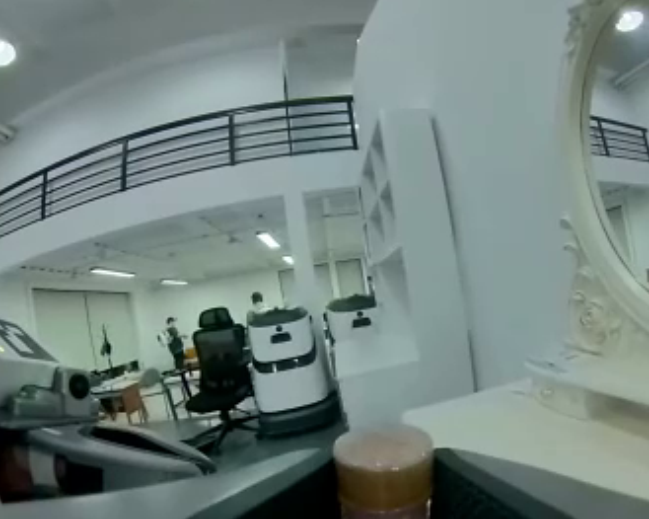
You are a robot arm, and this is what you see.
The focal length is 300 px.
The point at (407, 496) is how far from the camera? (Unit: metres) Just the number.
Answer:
0.08
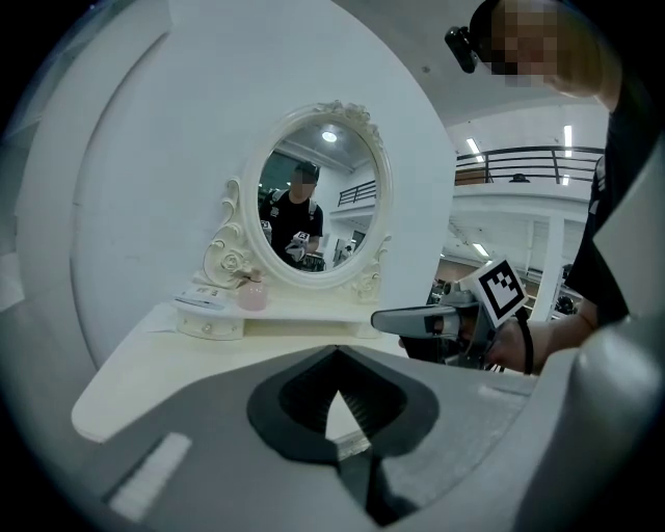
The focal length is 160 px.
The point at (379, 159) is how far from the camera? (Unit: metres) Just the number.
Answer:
0.57
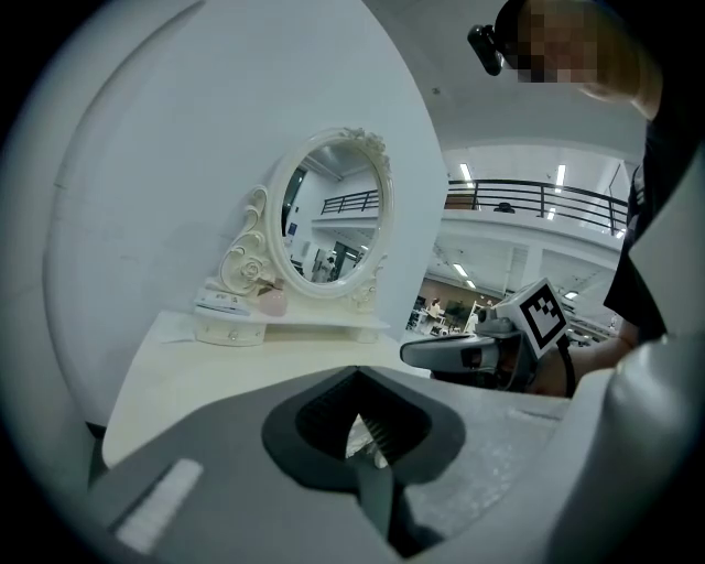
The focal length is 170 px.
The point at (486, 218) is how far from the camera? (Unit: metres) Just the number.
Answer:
2.62
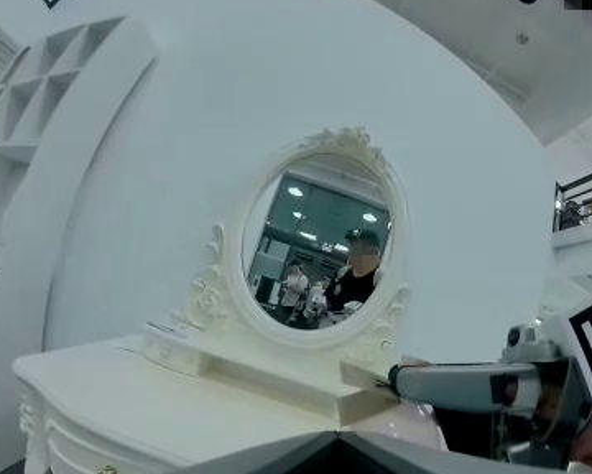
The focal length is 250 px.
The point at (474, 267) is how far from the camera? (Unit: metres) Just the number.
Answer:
0.95
